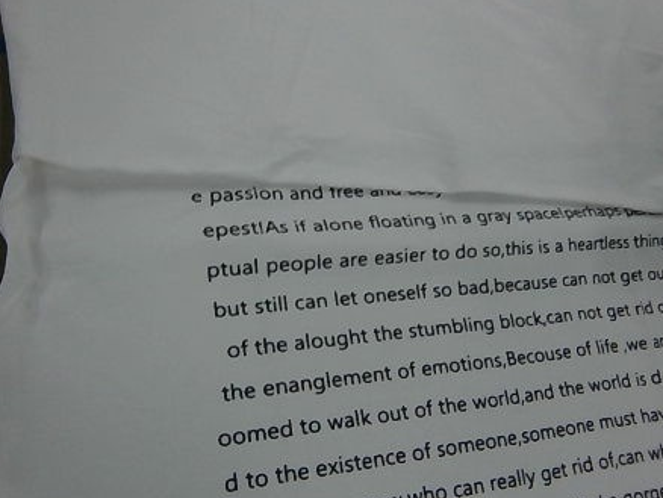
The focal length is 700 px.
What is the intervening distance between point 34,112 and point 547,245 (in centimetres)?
31.6

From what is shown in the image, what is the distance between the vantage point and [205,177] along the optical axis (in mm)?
396

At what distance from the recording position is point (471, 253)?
43.4cm

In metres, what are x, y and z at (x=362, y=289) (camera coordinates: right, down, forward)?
(0.018, 0.024, 0.407)

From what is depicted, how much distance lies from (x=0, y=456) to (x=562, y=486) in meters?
0.303

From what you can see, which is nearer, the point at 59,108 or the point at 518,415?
the point at 59,108

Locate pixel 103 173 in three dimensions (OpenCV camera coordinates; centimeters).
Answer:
(-12.3, -4.1, 37.8)

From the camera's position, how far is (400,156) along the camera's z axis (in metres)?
0.438

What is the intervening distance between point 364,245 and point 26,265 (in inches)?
7.23

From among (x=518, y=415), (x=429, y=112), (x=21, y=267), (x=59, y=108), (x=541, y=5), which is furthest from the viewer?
(x=541, y=5)

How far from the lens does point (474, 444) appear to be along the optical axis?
403 mm

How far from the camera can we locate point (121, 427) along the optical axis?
0.345m

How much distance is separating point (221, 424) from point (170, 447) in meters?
0.028

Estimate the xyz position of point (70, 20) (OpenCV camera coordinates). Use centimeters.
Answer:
(-14.9, -13.1, 39.7)

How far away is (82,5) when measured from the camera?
402 mm

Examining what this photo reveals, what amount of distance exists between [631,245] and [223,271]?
0.907 ft

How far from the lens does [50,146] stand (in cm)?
37.2

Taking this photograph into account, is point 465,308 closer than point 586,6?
Yes

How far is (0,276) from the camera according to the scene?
1.143ft

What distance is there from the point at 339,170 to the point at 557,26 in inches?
8.44

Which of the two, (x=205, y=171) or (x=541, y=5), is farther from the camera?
(x=541, y=5)

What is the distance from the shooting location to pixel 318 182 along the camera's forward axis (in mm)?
417

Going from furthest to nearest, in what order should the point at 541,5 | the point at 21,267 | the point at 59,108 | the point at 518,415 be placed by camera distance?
the point at 541,5 > the point at 518,415 > the point at 59,108 > the point at 21,267
